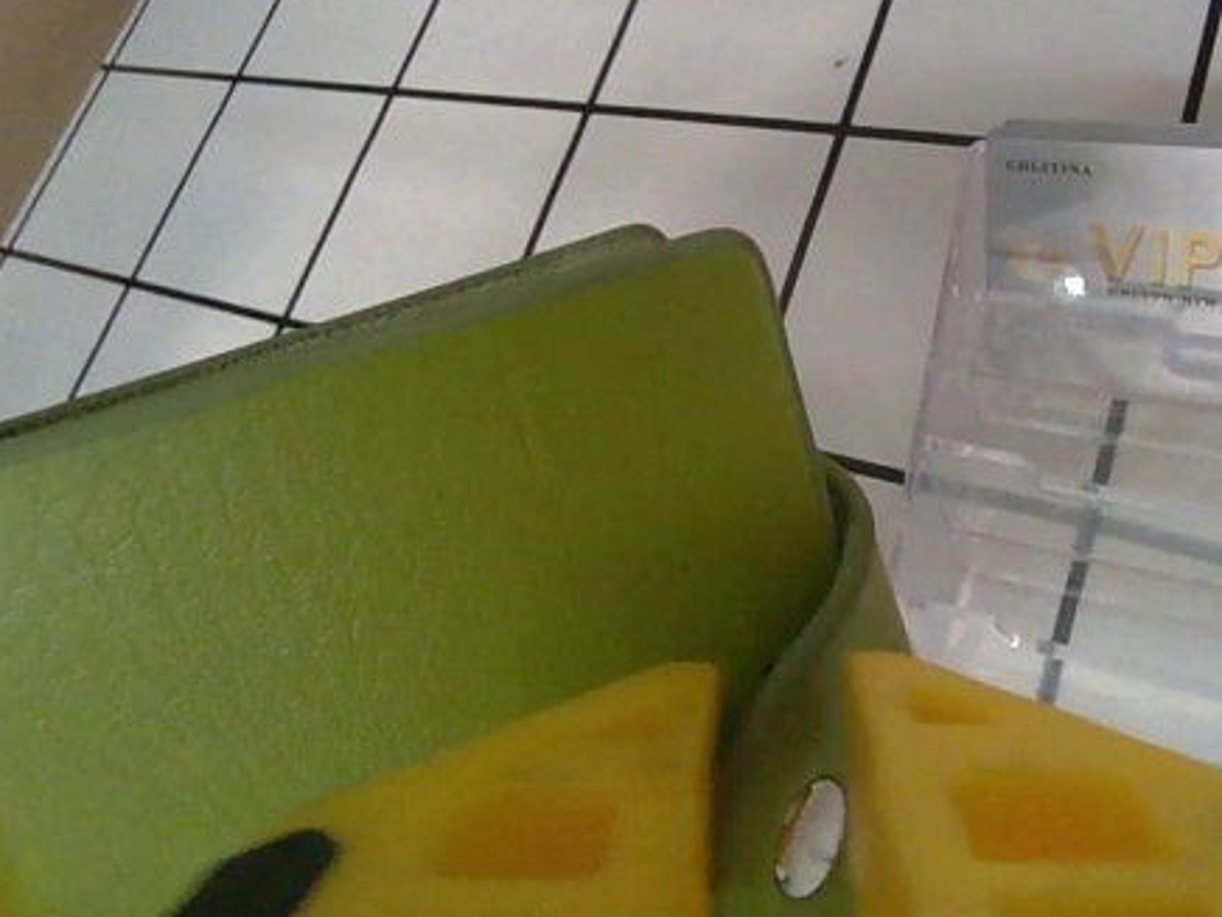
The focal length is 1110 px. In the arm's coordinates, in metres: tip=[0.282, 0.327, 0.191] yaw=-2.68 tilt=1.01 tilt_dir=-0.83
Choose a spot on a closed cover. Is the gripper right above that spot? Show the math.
Closed cover: pixel (396, 579)
Spot straight below the gripper: (783, 717)
Offset right in the picture ≈ -0.025 m
Offset up in the picture ≈ 0.010 m
Picture right, in the arm's axes = (cos(yaw), sin(yaw)) = (cos(-2.68), sin(-2.68)) = (-0.895, -0.445)
Picture up, in the arm's axes = (-sin(yaw), cos(yaw)) = (0.445, -0.895)
Move = offset right * picture right + offset up * picture up = -0.025 * (-0.895, -0.445) + 0.010 * (0.445, -0.895) = (0.027, 0.002) m
Goal = tip + move = (0.282, 0.327) + (0.027, 0.002) = (0.309, 0.329) m
Length of the move = sqrt(0.027^2 + 0.002^2) = 0.027 m
Lined up (within 0.02 m)? 0.027 >= 0.02, so no
